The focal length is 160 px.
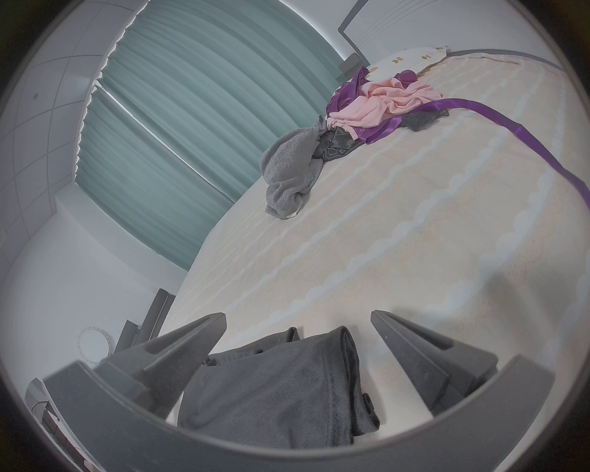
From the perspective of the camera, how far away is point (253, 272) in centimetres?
29.0

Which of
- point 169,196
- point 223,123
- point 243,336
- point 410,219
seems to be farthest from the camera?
point 169,196

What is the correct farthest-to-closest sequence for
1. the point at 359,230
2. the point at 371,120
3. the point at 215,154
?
the point at 215,154 > the point at 371,120 > the point at 359,230

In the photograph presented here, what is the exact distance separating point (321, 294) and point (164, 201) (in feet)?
7.143

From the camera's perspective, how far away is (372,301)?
0.384 ft

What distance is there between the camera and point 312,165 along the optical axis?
1.182 ft

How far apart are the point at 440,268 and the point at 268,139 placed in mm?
1537

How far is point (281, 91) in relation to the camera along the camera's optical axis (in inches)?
40.73

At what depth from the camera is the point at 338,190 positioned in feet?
0.838

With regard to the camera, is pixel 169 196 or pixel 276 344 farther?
pixel 169 196

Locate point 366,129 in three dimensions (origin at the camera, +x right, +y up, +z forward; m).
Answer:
(0.150, 0.224, 0.279)

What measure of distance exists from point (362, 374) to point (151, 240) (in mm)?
2835

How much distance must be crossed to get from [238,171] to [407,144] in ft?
5.056

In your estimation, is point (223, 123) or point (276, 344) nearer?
point (276, 344)

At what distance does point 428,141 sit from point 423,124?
0.160ft

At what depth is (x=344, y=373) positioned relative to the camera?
0.278 ft

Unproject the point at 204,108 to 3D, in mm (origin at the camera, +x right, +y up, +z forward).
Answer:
(-792, 1115, 1039)

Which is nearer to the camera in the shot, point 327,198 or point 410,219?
point 410,219

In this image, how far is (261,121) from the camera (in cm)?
118.3

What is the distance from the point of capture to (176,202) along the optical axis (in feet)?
5.228

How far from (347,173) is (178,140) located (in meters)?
1.712

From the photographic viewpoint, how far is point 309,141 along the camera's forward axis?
1.120 feet

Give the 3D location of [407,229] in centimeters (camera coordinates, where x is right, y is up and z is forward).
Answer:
(10.4, 0.7, 13.0)
